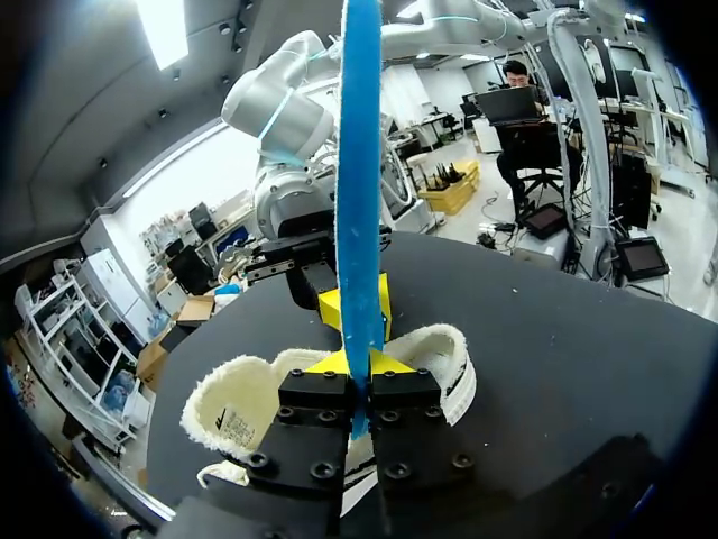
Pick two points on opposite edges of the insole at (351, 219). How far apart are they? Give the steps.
Real span ≈ 1.2 cm
Edge pixels: (335, 219), (378, 219)
Apparent span = 378 − 335 = 43 px
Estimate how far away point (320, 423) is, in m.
0.064
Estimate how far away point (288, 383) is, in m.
0.077
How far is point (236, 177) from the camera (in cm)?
388.0
